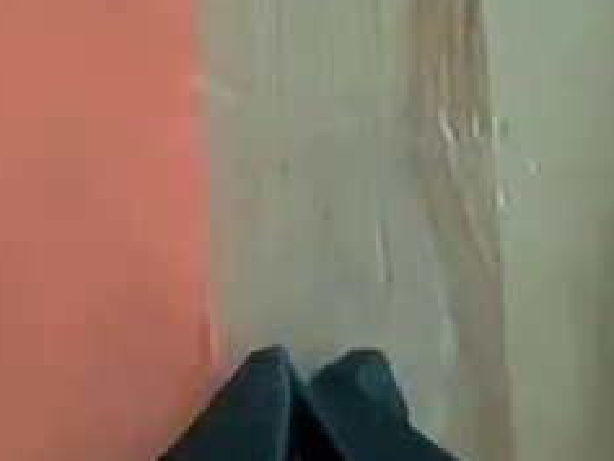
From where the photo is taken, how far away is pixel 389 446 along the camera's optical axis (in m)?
0.080

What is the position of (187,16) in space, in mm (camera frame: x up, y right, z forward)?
(29, -17, 115)

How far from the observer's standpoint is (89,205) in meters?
0.113

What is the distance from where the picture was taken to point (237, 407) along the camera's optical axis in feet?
0.286

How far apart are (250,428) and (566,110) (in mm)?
63

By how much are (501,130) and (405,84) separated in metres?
0.014

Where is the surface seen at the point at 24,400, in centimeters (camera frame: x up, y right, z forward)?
(-2.3, -3.8, 10.8)

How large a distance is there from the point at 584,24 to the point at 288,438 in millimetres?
70

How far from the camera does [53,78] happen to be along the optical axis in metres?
0.114

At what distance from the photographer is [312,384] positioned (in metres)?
0.097

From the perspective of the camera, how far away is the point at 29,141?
0.370 feet

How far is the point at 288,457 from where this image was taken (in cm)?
8.4

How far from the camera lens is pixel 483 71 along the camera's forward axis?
0.379ft

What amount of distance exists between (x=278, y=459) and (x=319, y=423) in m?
0.011

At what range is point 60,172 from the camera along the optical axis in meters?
0.113

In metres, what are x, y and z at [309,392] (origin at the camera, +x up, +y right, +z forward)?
(-0.018, 0.000, 0.094)
